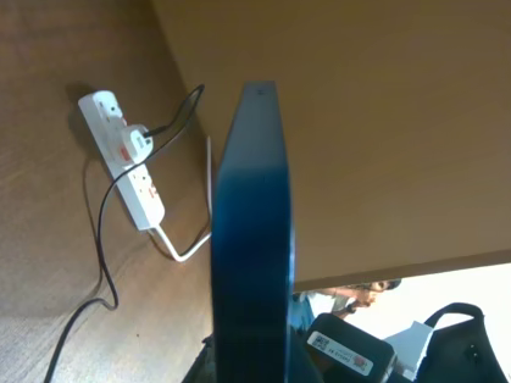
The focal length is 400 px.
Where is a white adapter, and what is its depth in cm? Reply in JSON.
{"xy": [123, 143], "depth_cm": 53.3}
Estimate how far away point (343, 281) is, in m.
0.995
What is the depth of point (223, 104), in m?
0.906
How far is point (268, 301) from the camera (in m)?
0.059
